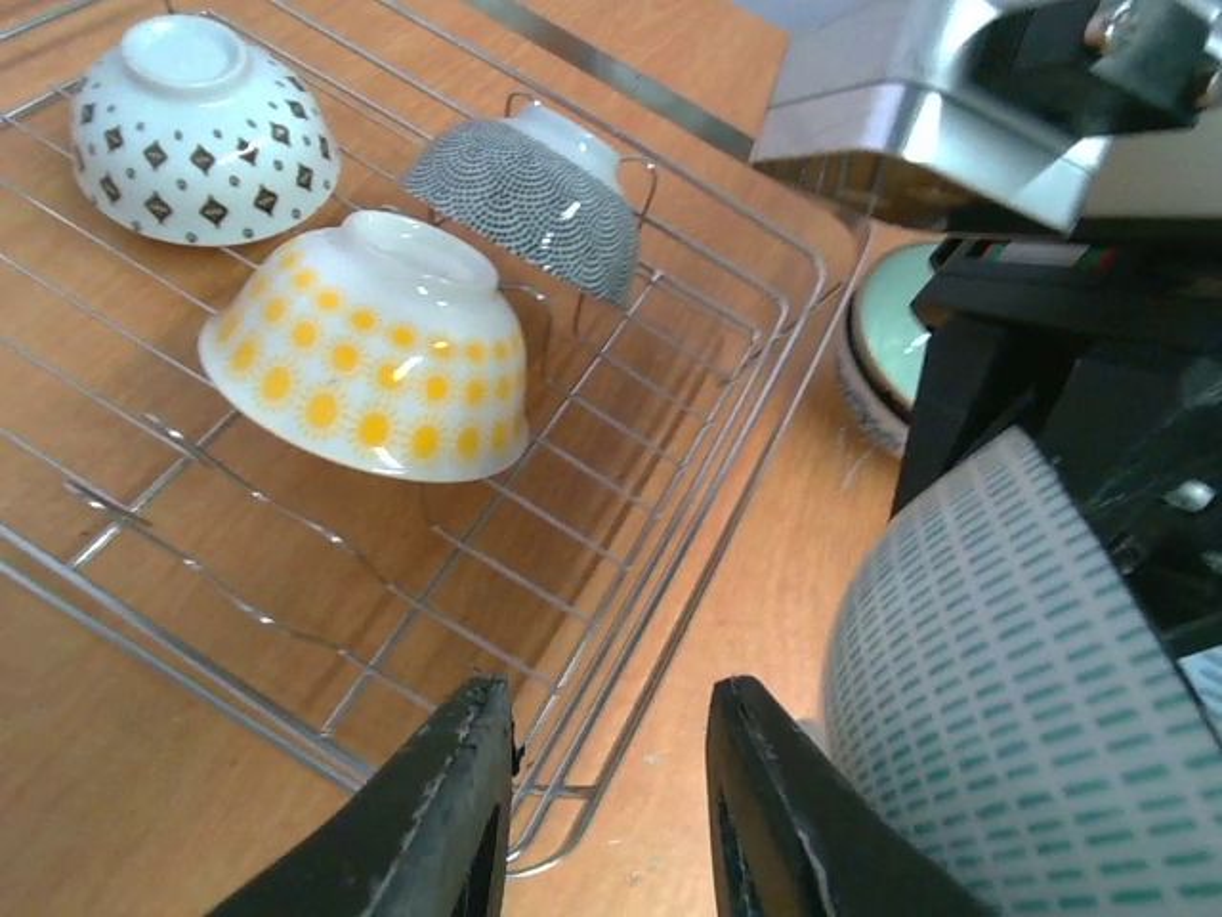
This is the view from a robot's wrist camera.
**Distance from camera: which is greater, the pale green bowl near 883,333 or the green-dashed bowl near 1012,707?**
For the pale green bowl near 883,333 versus the green-dashed bowl near 1012,707, the deeper object is the pale green bowl.

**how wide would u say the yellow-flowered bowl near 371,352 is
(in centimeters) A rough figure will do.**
For the yellow-flowered bowl near 371,352, the width is 10 cm.

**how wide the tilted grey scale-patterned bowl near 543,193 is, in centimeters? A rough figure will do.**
A grasp on the tilted grey scale-patterned bowl near 543,193 requires a jaw opening of about 9 cm.

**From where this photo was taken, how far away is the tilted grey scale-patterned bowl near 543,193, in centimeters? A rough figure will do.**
The distance between the lens and the tilted grey scale-patterned bowl near 543,193 is 29 cm.

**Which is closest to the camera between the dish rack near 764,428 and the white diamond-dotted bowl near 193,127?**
The dish rack near 764,428 and the white diamond-dotted bowl near 193,127 differ in depth, and the closer of them is the white diamond-dotted bowl.

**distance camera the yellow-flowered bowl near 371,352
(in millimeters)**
The range from the camera to the yellow-flowered bowl near 371,352 is 228 mm.

